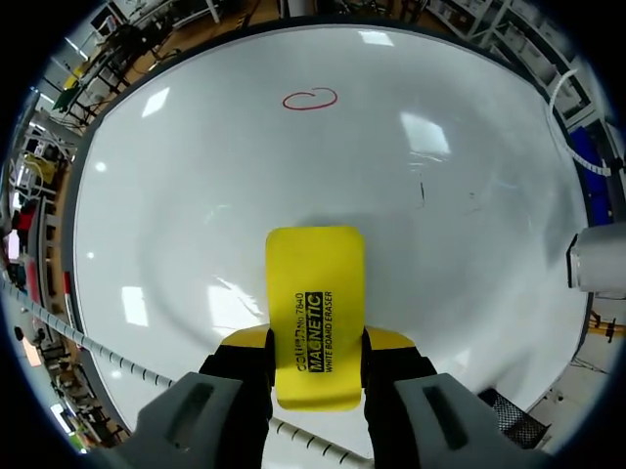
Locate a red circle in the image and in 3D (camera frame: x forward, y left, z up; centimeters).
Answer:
[310, 98], at (13.7, 0.6, 11.3)

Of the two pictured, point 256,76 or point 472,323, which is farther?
point 256,76

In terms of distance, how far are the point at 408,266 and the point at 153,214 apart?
20.3cm

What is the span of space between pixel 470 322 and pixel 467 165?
0.411 feet

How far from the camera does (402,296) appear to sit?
0.400 feet

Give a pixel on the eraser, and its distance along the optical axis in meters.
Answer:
(315, 304), 0.090 meters

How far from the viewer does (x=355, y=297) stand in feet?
0.299

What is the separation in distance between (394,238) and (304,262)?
0.212 feet

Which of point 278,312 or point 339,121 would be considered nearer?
point 278,312

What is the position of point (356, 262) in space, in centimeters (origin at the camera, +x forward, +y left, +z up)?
(9.4, -1.8, -1.1)

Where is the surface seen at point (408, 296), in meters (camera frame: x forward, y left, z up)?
(0.122, -0.059, -0.037)

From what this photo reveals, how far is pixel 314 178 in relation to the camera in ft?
0.429

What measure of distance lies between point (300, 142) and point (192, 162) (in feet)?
0.295

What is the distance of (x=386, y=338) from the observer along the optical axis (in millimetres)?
83

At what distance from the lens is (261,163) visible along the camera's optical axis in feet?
0.437

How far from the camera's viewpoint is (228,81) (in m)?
0.144

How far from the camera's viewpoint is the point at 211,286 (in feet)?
0.416

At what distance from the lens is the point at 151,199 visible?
13.5 cm

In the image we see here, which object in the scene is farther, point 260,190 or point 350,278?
point 260,190
